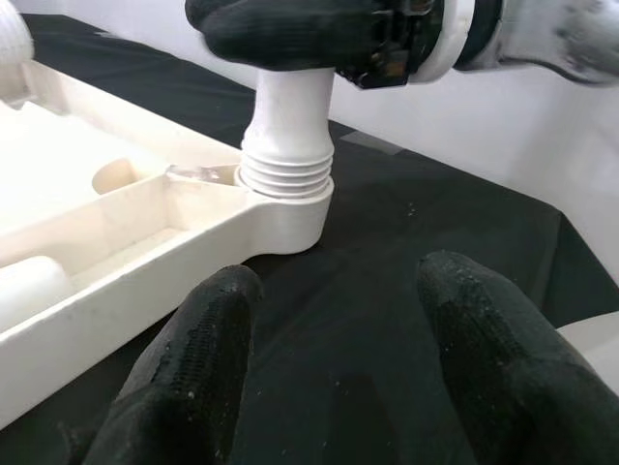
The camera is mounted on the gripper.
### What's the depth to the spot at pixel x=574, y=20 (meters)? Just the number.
0.195

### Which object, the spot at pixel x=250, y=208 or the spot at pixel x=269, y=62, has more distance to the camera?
spot at pixel x=250, y=208

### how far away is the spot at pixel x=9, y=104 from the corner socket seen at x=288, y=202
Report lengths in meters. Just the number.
0.282

